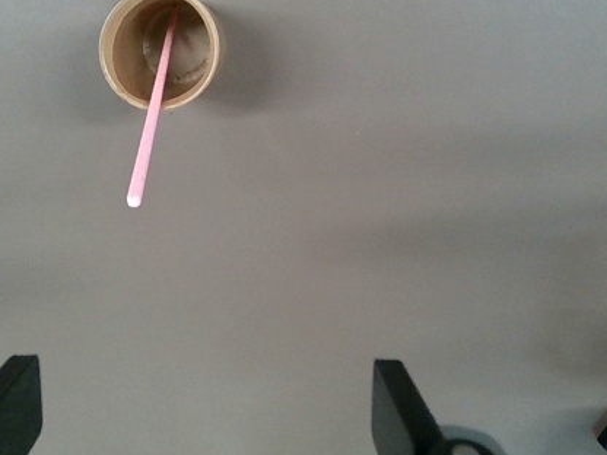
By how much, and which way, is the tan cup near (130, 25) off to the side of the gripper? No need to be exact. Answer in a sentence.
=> The left/right gap between the gripper fingers and the tan cup near (130, 25) measures 3 in left.
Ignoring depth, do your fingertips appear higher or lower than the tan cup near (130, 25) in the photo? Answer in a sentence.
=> The fingertips are lower in the photo.
